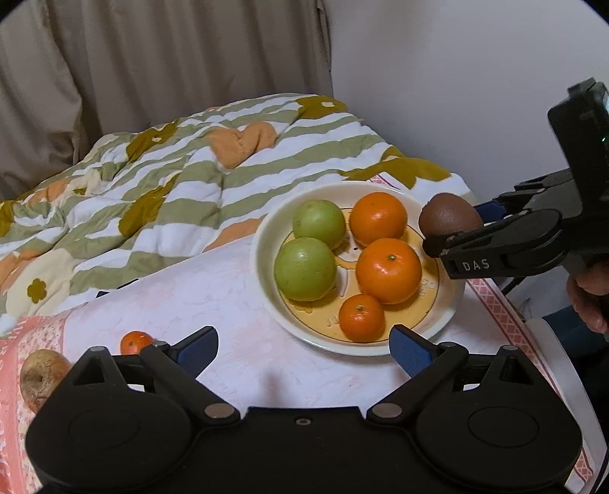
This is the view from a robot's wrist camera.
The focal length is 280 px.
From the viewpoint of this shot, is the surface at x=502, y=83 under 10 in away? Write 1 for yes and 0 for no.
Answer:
0
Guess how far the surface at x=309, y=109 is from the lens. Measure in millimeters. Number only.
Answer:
908
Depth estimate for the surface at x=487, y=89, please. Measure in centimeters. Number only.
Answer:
49.2
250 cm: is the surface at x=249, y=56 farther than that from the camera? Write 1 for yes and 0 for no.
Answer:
0
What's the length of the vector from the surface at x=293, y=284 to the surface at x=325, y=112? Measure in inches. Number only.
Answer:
33.9
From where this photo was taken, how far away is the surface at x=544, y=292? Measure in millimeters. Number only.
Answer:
545
